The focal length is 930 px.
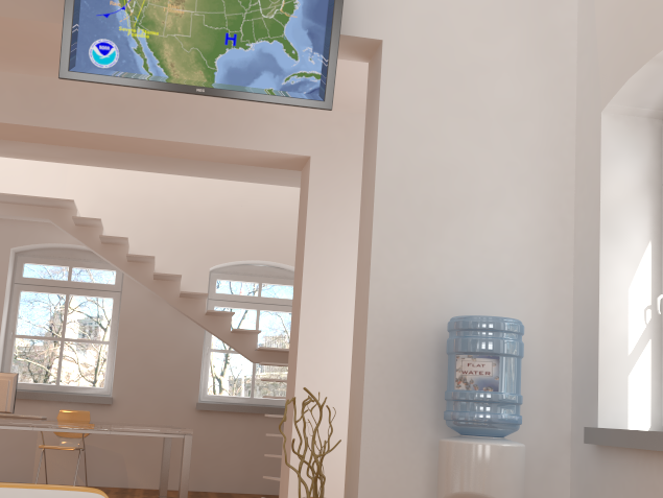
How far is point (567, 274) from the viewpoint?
4995mm

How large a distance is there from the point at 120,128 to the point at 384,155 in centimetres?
298

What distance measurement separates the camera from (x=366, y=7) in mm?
5032

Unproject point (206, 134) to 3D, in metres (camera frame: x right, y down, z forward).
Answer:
(-0.98, -0.90, 7.27)

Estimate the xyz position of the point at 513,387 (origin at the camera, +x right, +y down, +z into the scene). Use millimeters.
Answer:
(865, 661, 4415)

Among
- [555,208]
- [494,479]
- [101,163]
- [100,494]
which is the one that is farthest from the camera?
[101,163]

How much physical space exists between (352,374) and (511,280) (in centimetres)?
99

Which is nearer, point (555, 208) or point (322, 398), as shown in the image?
point (555, 208)

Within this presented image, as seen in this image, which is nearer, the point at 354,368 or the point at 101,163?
the point at 354,368

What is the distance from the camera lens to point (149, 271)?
33.7 feet

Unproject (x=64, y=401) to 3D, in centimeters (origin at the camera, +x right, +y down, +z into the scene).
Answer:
(-302, 172, 1044)

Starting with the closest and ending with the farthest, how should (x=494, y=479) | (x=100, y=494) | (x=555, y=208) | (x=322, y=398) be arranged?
(x=100, y=494), (x=494, y=479), (x=555, y=208), (x=322, y=398)

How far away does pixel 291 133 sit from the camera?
7396mm

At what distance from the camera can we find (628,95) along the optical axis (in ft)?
15.4

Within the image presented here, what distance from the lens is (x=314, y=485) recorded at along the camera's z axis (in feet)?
15.9

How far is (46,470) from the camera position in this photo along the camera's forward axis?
993cm

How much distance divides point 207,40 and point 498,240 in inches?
72.8

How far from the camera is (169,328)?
428 inches

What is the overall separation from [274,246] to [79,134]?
4.35m

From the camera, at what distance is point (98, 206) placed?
1094 centimetres

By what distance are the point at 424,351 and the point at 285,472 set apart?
2806mm

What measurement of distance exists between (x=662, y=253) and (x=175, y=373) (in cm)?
712
